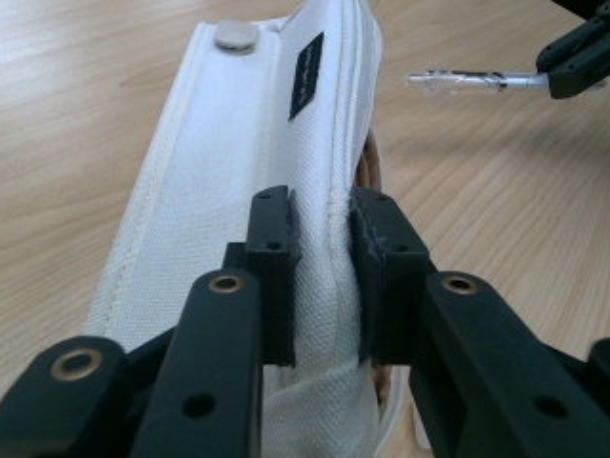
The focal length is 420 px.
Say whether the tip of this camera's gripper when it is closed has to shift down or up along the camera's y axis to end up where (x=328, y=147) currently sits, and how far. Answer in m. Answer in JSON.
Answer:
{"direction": "up", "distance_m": 0.027}

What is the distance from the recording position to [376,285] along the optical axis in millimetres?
86

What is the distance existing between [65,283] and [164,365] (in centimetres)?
13.2

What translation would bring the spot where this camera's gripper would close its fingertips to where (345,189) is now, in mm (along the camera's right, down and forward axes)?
(5, -13, 4)

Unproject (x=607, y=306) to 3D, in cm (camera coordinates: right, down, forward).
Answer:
(16.3, 4.2, 22.6)

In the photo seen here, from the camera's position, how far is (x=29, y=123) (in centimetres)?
20.5

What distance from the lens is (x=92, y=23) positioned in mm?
262

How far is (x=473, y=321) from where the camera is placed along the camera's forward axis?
0.07 meters

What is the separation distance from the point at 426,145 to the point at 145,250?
184 millimetres

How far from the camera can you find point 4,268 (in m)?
0.16

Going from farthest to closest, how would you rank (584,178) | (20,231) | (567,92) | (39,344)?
(584,178) → (567,92) → (20,231) → (39,344)

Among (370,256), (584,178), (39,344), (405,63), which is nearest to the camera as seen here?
(370,256)

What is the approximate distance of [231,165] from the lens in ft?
0.67

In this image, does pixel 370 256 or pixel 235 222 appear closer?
pixel 370 256

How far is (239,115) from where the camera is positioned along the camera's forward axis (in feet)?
0.73

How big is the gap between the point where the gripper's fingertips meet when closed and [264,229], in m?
0.03

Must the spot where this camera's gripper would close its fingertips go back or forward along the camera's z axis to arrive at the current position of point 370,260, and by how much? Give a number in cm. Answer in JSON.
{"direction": "back", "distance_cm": 2.2}

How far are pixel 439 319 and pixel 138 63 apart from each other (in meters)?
0.25

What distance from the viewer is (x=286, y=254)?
3.26 inches

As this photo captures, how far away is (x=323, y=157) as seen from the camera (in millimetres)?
123

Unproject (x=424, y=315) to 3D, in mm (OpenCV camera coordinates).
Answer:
(22, 16, 77)

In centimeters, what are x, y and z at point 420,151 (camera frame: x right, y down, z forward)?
(7.3, -4.9, 26.4)

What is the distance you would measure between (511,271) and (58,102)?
0.26m

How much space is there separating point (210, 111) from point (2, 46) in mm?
129

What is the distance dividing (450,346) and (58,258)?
0.537ft

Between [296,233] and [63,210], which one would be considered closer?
[296,233]
